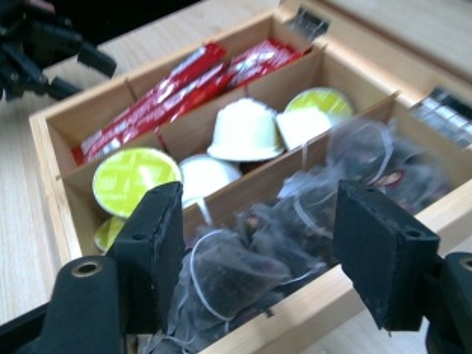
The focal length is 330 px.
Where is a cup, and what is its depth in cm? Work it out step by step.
Pixel: (248, 141)
Endpoints: (215, 129), (276, 129)
Size in pixels = 276 - 215 = 61 px
Actual size: about 4.0 cm
Depth = focal length * actual size / size in pixels = 330 * 4.0 / 61 = 21.6 cm
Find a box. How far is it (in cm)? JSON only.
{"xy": [368, 59], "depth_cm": 22.5}
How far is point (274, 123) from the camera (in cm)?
21.9
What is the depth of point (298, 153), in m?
0.192
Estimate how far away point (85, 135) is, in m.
0.273
